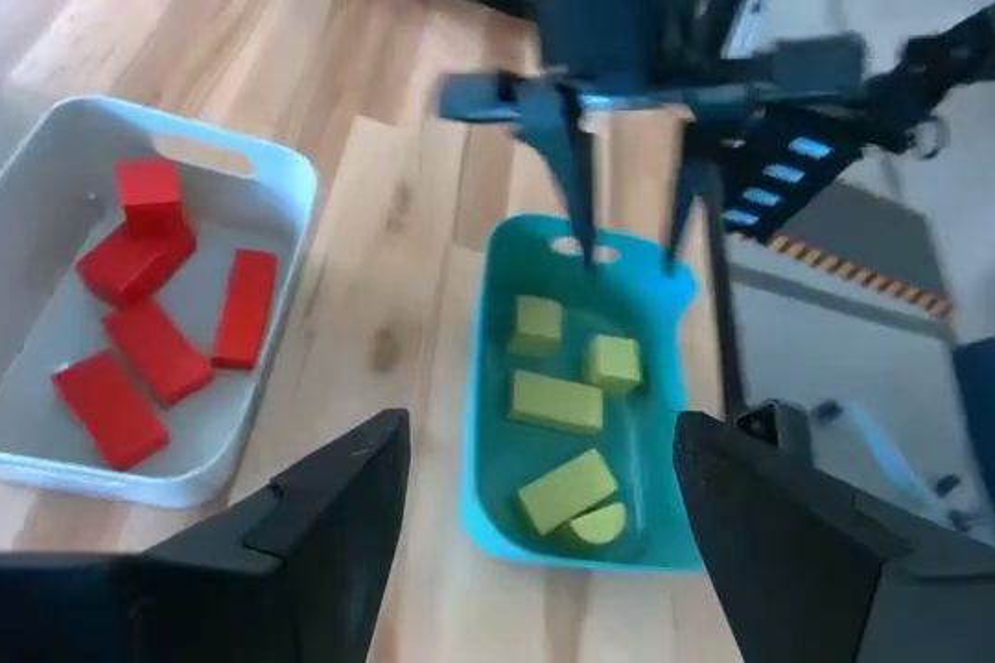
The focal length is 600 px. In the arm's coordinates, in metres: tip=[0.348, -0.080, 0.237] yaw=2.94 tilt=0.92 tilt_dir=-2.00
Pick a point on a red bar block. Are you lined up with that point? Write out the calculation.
Red bar block: at (146, 177)
Where the gripper would land if it went straight down: (388, 603)
Gap right in the image ≈ -0.158 m
Gap up in the image ≈ 0.197 m
Image right, in the arm's axes = (cos(yaw), sin(yaw)) = (cos(2.94), sin(2.94)) = (-0.980, 0.200)
Image up, in the arm's axes = (-sin(yaw), cos(yaw)) = (-0.200, -0.980)
Move = gap right · image right + gap up · image up = -0.158 · (-0.980, 0.200) + 0.197 · (-0.200, -0.980) = (0.115, -0.225) m
New position = tip + move = (0.348, -0.080) + (0.115, -0.225) = (0.463, -0.305) m
Length of the move = √(0.115² + (-0.225)²) = 0.253 m
Lined up (within 0.02 m)? 0.253 ≥ 0.02, so no
